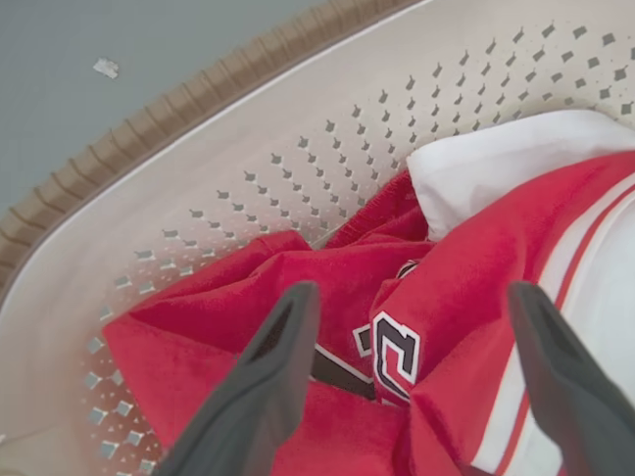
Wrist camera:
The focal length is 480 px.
further back: the surface at column 355, row 99 or the surface at column 624, row 429 = The surface at column 355, row 99
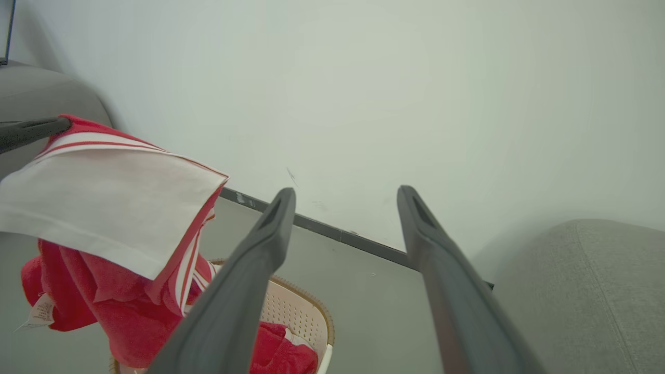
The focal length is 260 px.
further back: the sofa at pixel column 587, row 291 or the surface at column 281, row 331 = The surface at column 281, row 331
